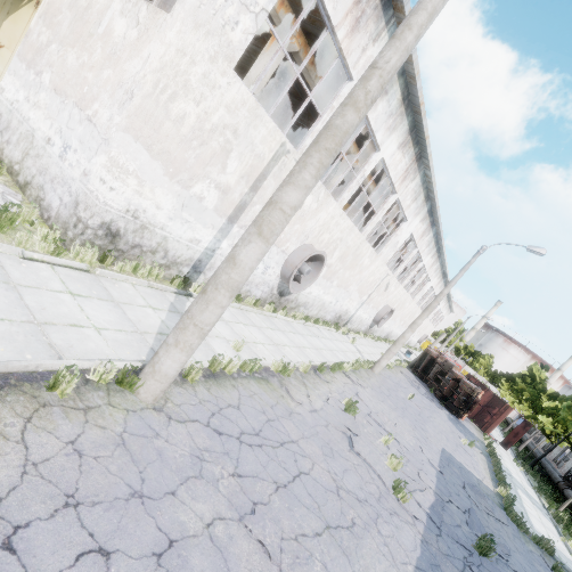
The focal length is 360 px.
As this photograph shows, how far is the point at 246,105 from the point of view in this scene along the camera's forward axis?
30.5 ft

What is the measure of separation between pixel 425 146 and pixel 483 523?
1482 cm

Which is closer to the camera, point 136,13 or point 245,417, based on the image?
point 245,417

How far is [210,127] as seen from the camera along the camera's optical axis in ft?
29.3

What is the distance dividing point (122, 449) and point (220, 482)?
1.50 metres

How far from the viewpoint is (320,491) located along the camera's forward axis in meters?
6.59

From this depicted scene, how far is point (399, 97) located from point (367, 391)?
454 inches

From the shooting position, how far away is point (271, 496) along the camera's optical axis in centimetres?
558

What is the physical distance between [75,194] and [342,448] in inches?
345

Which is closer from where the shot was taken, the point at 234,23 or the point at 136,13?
the point at 234,23

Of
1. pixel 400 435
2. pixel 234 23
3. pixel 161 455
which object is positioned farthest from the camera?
pixel 400 435

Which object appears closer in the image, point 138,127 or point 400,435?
point 138,127

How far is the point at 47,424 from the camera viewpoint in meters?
4.14

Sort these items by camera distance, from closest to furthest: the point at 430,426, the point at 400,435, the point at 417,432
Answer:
the point at 400,435
the point at 417,432
the point at 430,426

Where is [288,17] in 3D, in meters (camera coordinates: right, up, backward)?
(0.09, 8.28, -12.08)

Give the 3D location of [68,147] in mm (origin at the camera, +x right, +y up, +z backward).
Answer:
(-5151, 3234, -8971)

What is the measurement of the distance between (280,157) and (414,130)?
769cm

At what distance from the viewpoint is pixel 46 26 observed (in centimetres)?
1036

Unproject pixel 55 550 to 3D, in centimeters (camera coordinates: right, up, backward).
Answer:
(-206, -237, -307)

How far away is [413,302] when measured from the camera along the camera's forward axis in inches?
1525

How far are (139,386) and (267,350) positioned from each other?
6256 mm

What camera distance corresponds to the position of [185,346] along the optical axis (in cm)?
544

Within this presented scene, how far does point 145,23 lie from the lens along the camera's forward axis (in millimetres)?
8489
